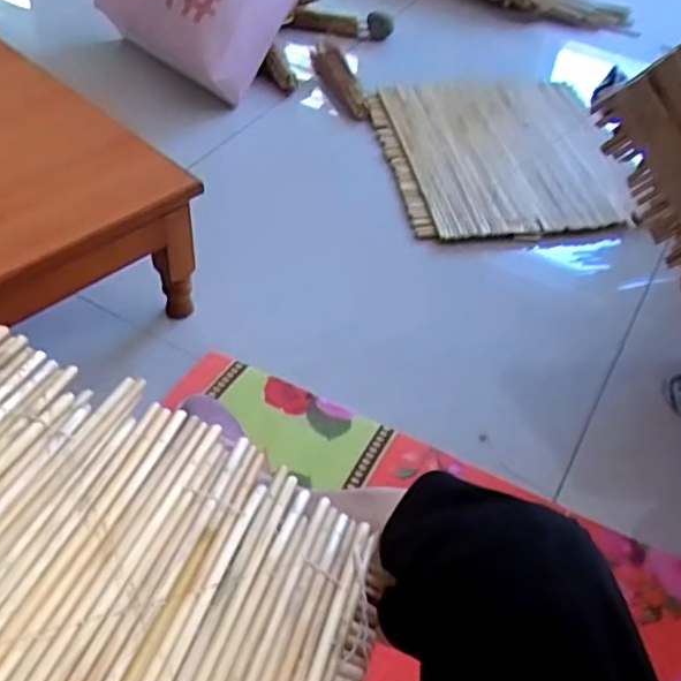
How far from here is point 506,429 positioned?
62.26 inches

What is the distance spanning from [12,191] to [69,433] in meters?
0.500

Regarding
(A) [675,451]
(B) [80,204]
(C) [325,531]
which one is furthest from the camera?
(A) [675,451]

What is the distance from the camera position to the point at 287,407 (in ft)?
3.159

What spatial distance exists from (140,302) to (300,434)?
31.8 centimetres

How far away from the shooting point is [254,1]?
137.7cm

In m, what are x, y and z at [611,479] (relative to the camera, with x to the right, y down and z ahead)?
(0.541, 0.279, 1.437)

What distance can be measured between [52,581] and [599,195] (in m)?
1.197

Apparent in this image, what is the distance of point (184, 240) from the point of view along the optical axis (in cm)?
96.0

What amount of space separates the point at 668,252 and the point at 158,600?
3.139 feet

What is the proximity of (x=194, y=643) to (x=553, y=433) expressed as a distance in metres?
1.167

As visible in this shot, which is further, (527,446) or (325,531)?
(527,446)

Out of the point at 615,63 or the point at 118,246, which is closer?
the point at 118,246

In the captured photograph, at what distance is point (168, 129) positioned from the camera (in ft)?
5.347

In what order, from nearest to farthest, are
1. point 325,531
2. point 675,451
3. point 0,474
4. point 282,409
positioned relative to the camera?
point 0,474 → point 325,531 → point 282,409 → point 675,451

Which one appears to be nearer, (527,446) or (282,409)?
(282,409)

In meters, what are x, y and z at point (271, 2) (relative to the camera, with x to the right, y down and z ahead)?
(-0.134, -0.656, 1.406)

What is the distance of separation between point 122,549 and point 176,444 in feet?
0.297

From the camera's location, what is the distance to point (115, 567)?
0.420 meters

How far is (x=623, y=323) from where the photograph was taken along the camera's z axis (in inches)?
45.72

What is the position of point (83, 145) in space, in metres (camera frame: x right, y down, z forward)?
(-0.323, -0.245, 0.908)

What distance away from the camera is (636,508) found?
1.487 metres

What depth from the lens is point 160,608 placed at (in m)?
0.414
